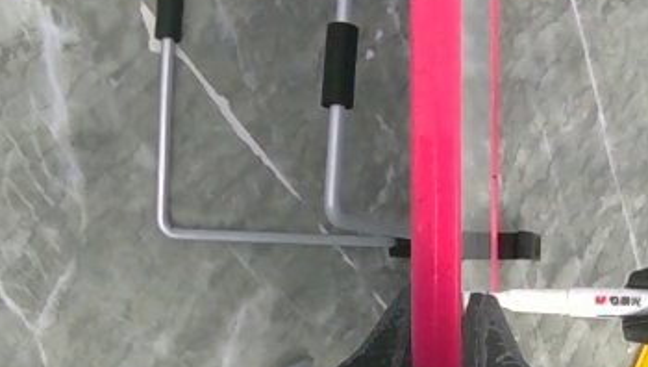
What is the depth value of the spot at (498,63)?
=> 398 mm
camera to the spot at (534,189) distance pls
=> 401 mm
Estimate the distance that separates the spot at (619,227) and the spot at (498,63).
=> 114 mm
Identify the one closer to the camera: the spot at (343,230) or the spot at (619,227).
=> the spot at (343,230)
Find the real distance, not the image one, between the spot at (389,221) and the spot at (534,189).
=> 84 mm
Does the spot at (508,217) fall at a range of less than 900 mm from the camera?
=> yep
I'd like the distance from the camera to the spot at (389,221).
=> 371 mm
